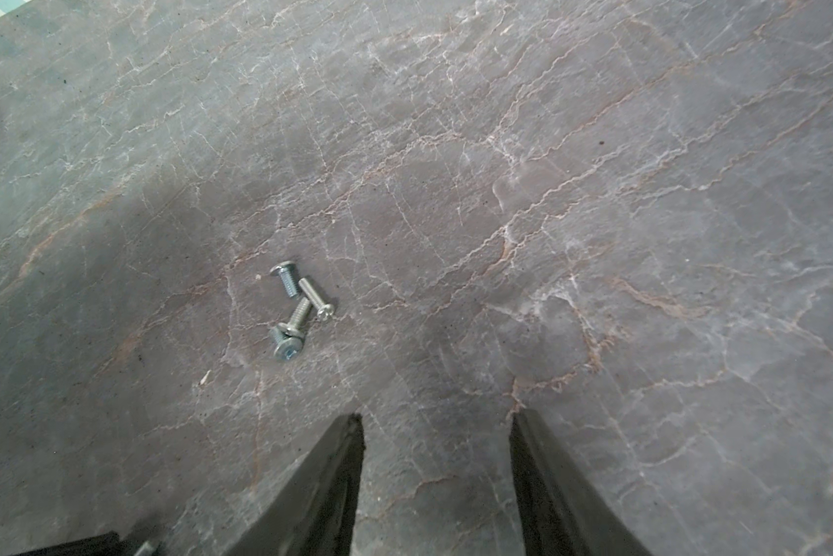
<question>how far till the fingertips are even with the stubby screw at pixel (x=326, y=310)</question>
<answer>Close to 5.7cm.</answer>
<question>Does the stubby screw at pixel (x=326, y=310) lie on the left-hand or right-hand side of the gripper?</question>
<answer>Left, no doubt.</answer>
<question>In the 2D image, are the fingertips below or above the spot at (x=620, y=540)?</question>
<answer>The fingertips appear above the spot at (x=620, y=540) in the 2D image.</answer>
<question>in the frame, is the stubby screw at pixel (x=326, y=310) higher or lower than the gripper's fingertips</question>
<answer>In the frame, the stubby screw at pixel (x=326, y=310) appears higher than the gripper's fingertips.</answer>
